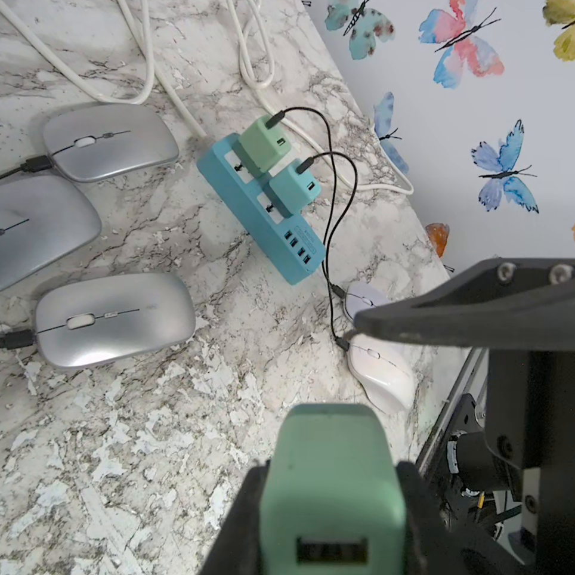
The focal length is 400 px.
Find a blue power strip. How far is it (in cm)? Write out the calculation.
Position in the image: (288, 241)
Opposite edges: (213, 145), (313, 272)
Apparent size = √((313 - 213)² + (272 - 145)²) = 162 px
Physical size ≈ 15.8 cm
Depth = focal length · physical size / apparent size = 400 · 15.8 / 162 = 39.0 cm
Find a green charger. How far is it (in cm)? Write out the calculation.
Position in the image: (333, 507)
Opposite edges: (259, 503), (404, 503)
Apparent size = 404 - 259 = 145 px
Physical size ≈ 2.5 cm
Depth = focal length · physical size / apparent size = 400 · 2.5 / 145 = 6.9 cm
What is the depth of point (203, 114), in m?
0.445
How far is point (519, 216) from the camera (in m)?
0.691
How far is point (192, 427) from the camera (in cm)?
31.6
